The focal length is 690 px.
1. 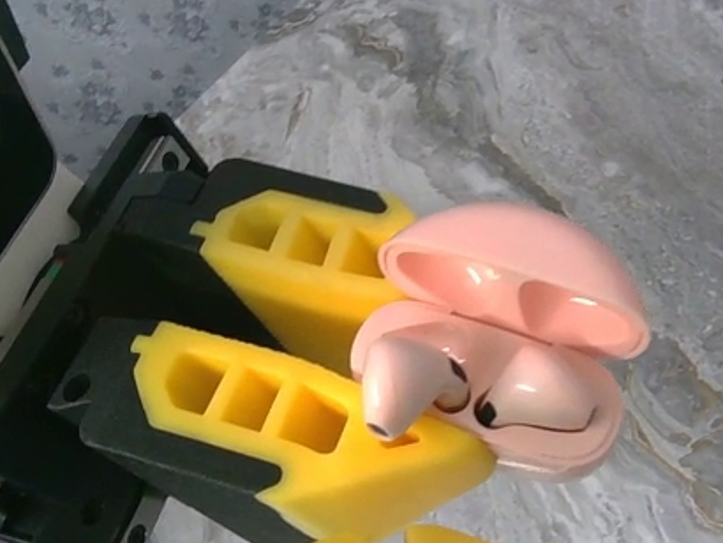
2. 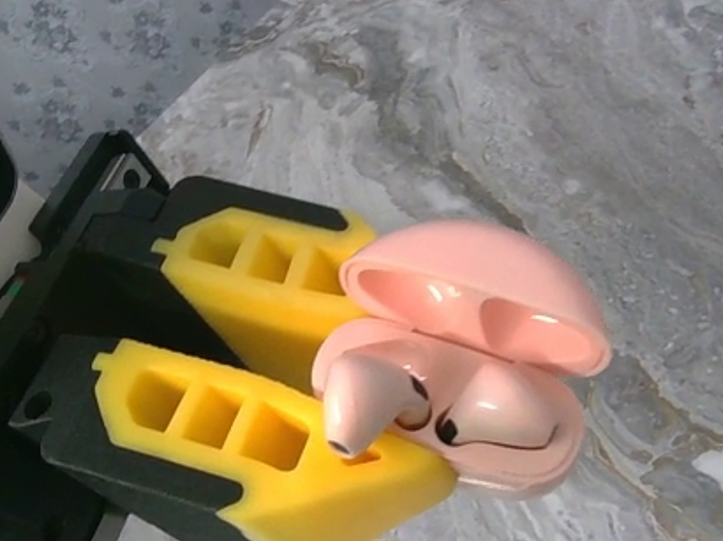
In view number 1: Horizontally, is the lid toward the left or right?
right
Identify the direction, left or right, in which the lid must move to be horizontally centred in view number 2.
left
